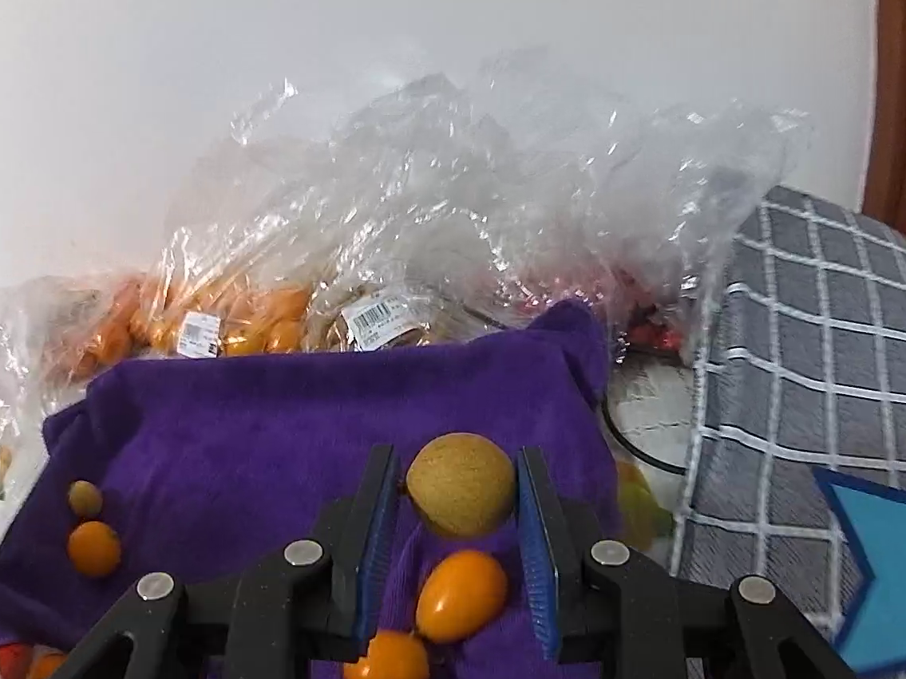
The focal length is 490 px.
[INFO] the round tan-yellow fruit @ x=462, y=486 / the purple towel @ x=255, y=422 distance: 23.6 centimeters.
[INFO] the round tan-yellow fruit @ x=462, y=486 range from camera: 10.5 centimeters.
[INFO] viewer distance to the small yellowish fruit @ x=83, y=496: 23.2 centimeters.
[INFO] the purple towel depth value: 30.0 centimeters.
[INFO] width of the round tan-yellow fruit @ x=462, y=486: 2.4 centimeters.
